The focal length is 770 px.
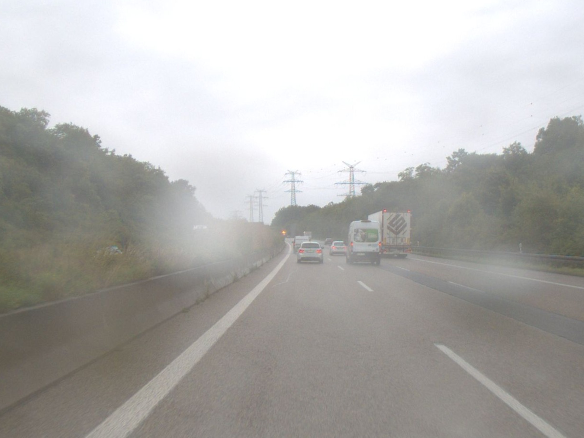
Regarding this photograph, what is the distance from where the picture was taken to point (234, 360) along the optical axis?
388 inches

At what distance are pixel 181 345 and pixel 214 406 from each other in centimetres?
420

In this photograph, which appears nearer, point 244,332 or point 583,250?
point 244,332

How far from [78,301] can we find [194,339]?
2579mm

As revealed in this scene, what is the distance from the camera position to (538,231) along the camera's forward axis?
5458 centimetres

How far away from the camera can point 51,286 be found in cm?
931

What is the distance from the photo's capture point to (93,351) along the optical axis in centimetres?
962

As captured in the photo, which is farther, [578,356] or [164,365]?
[578,356]

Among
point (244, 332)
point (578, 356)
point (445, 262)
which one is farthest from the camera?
point (445, 262)

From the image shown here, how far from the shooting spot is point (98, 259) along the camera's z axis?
11648 mm

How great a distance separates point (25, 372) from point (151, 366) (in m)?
2.14

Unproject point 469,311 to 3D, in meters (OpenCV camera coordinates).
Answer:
(3.89, 1.94, 16.66)

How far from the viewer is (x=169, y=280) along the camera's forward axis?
1588cm

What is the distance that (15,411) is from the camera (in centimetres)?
672

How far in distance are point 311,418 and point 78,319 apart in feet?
13.2

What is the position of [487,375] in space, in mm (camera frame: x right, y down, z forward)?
(2221, 1697, 8600)

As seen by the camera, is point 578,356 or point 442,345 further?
point 442,345

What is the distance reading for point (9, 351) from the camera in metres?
7.28

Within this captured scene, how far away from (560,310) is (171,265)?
8699mm

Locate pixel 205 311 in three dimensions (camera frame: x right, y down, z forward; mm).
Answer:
(-1835, 1878, 16355)

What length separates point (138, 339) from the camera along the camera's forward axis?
38.5 ft

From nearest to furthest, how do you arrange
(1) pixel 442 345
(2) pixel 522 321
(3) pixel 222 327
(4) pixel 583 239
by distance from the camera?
(1) pixel 442 345, (3) pixel 222 327, (2) pixel 522 321, (4) pixel 583 239

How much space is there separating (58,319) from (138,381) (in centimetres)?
115
